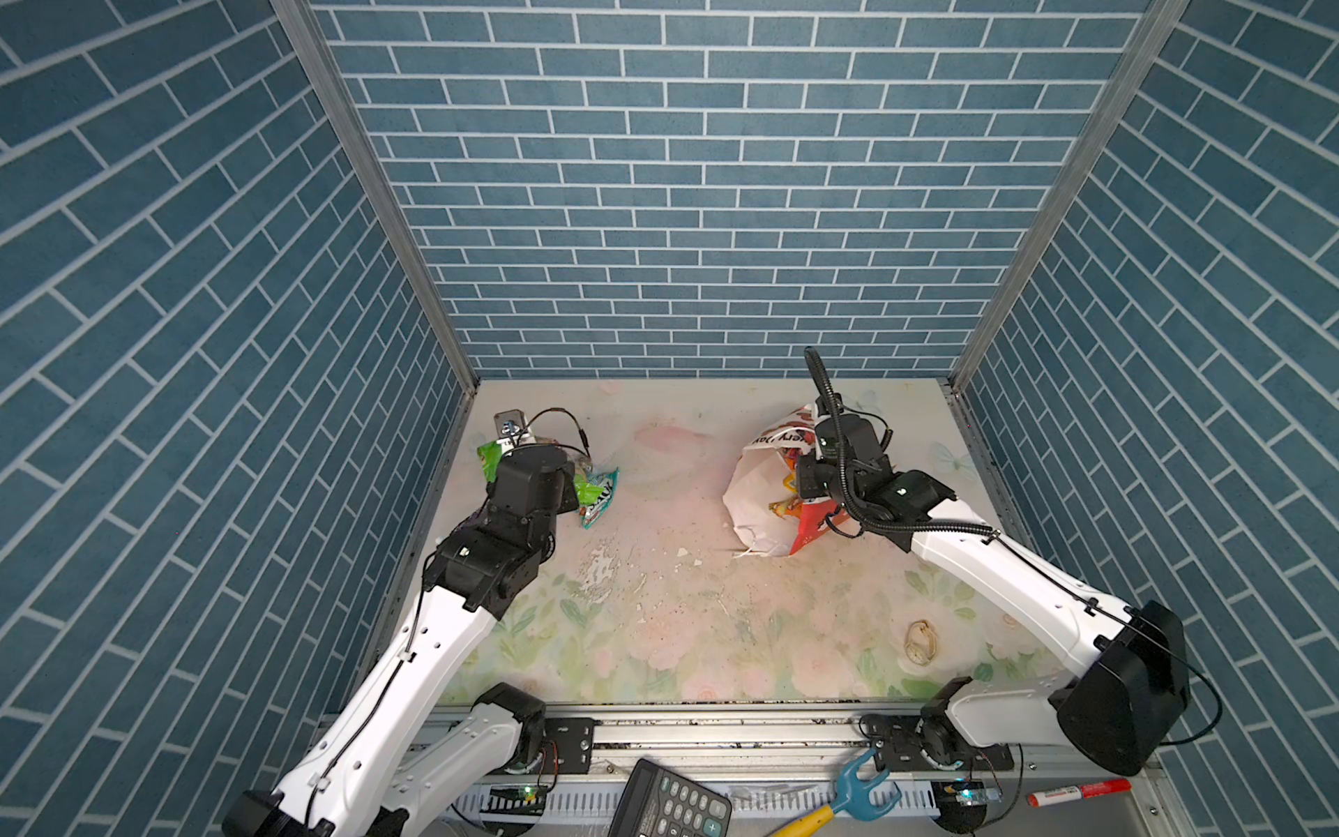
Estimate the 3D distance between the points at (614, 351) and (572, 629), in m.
0.64
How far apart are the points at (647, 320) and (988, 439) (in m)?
0.83
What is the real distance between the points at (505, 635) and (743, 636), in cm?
40.0
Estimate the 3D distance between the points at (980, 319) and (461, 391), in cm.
124.1
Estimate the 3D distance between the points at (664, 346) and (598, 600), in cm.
59.5
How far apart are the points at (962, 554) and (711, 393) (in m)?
0.79
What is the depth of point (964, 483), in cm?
106.9
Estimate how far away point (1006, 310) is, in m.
1.10
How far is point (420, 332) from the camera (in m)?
1.08
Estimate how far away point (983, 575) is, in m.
0.50
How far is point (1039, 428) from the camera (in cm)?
99.6
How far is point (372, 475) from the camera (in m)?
0.91
